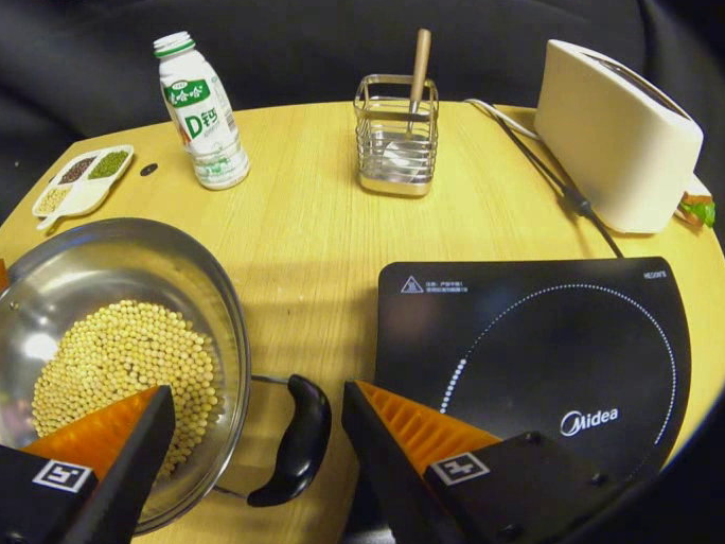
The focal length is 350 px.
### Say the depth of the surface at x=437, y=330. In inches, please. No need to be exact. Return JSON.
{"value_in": 8}

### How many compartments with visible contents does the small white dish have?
The small white dish has three compartments with visible contents.

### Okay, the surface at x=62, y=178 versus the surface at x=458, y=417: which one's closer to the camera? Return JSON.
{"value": "surface at x=458, y=417"}

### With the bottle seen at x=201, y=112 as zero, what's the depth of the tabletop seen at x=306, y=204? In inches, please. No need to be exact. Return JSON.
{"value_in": 3}

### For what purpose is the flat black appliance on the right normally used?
It is normally used to heat cookware in order to cook food.

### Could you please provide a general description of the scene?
A light wooden table holds a metal pan of pale yellow beans, a black Midea cooktop, a white bottle, a small divided dish, a wire utensil holder and a white toaster-like appliance. Two gripper fingers with orange pads extend into the view from the bottom. Dark fabric surrounds the table in the background.

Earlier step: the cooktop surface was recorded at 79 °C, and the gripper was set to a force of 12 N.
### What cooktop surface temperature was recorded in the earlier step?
The recorded cooktop surface temperature was 79 °C.

